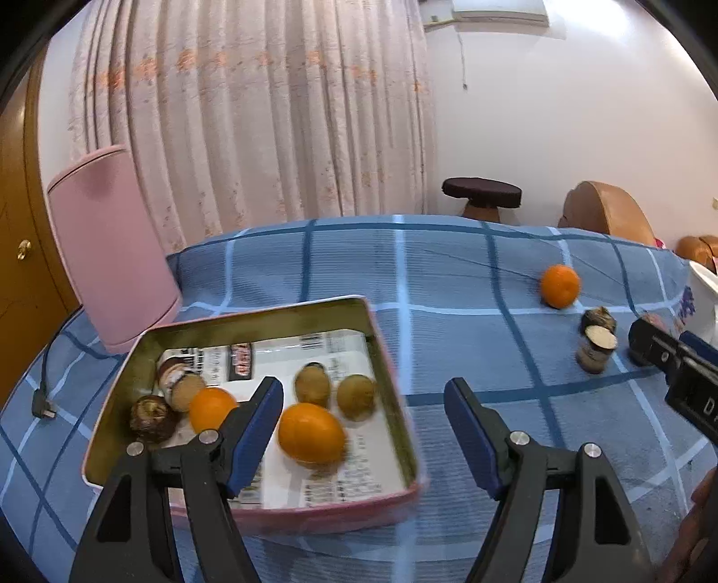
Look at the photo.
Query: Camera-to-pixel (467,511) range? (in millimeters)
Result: 111 millimetres
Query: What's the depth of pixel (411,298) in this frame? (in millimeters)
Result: 276 millimetres
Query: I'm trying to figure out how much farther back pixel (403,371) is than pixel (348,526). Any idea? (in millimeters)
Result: 103 millimetres
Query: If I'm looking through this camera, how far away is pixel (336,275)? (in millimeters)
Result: 298 millimetres
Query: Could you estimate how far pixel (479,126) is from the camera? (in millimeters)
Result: 1840 millimetres
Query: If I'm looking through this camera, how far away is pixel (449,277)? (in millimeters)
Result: 283 millimetres
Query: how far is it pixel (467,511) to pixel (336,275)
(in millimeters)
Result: 251 millimetres
